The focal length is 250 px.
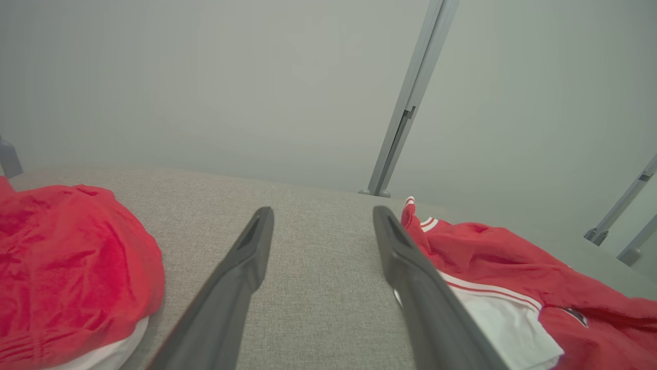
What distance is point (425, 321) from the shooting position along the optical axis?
6.1 centimetres

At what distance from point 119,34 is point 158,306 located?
606mm

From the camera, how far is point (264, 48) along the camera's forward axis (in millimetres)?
547

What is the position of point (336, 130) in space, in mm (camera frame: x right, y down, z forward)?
(22, -171, 662)

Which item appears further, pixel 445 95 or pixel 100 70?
pixel 445 95

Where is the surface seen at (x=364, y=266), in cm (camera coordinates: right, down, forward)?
(3.8, 7.5, 26.8)

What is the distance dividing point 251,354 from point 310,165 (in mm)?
563

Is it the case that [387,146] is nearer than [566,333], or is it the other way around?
[566,333]

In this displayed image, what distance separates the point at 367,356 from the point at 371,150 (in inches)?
22.83

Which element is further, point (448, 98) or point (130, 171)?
point (448, 98)

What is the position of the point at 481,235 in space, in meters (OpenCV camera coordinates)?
(0.161, 0.042, 0.263)

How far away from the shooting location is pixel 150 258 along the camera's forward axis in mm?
199

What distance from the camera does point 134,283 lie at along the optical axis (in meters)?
0.165

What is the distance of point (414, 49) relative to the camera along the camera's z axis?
1.936 feet

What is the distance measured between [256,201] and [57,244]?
0.201 m

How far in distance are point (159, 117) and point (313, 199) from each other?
1.520 ft

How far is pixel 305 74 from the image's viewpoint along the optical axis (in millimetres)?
585

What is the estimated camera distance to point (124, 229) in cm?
20.9

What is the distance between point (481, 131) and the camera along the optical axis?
721mm

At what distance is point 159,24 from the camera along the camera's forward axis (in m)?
0.498

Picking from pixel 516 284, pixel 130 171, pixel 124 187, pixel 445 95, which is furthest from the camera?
pixel 445 95

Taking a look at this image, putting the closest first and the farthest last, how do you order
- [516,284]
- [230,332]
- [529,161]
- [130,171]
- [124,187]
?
[230,332]
[516,284]
[124,187]
[130,171]
[529,161]

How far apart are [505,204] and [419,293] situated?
3.286ft
